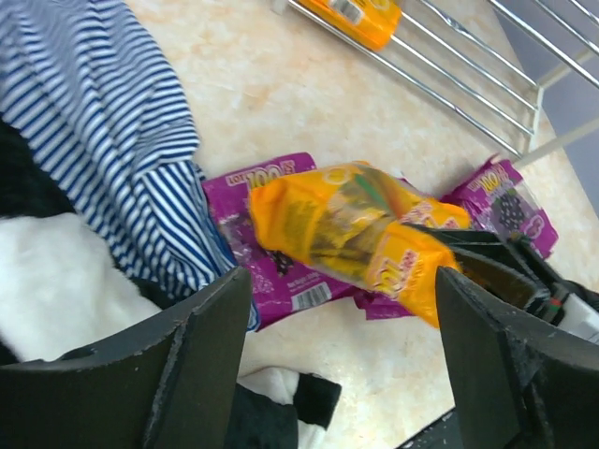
Prompt: If you measured from the camera, would point (250, 113) or point (469, 388) be closer?
Response: point (469, 388)

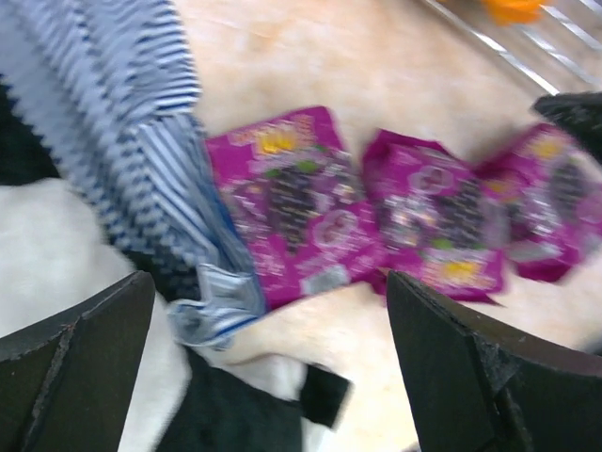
Prompt: If you measured from the camera, would point (248, 299) or point (466, 283) be closer?
Response: point (248, 299)

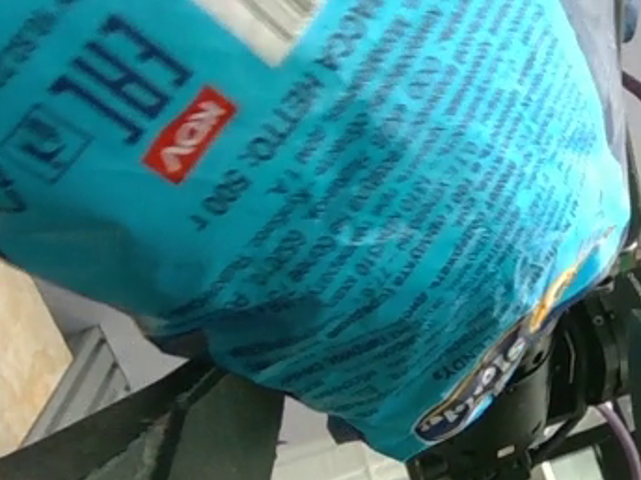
Prompt: If you measured from the camera, would point (345, 62) or point (457, 440) be closer?
Response: point (345, 62)

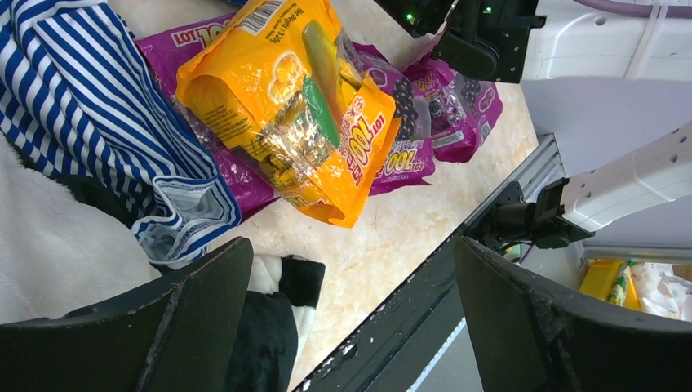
Prompt: If you measured from the camera, would point (281, 29) or point (556, 45) be closer?
Response: point (281, 29)

